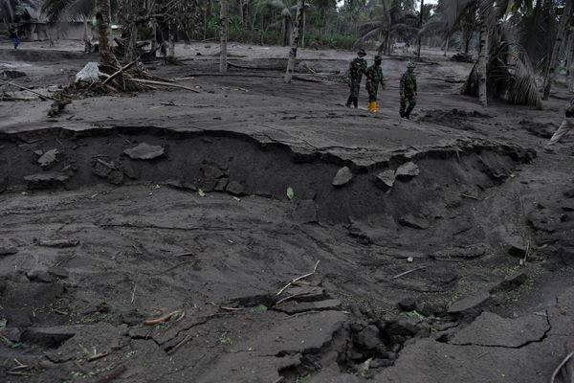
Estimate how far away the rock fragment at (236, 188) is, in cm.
655.5
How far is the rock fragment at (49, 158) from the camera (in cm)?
664.1
